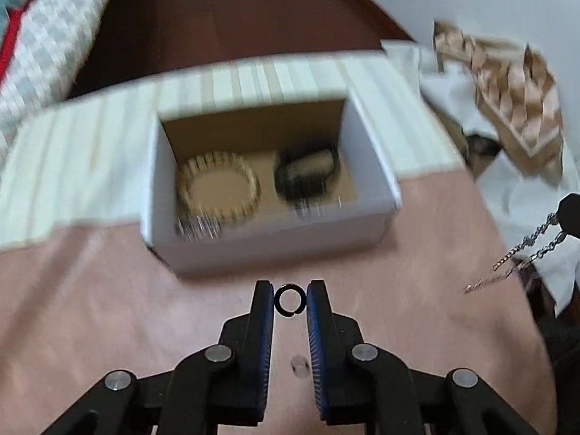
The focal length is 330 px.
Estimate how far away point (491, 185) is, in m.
0.672
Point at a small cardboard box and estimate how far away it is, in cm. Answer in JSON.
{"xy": [354, 214], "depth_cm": 22.4}
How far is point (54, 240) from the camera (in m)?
0.259
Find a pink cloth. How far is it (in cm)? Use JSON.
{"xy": [82, 305], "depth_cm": 23.9}
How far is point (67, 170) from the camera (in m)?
0.312
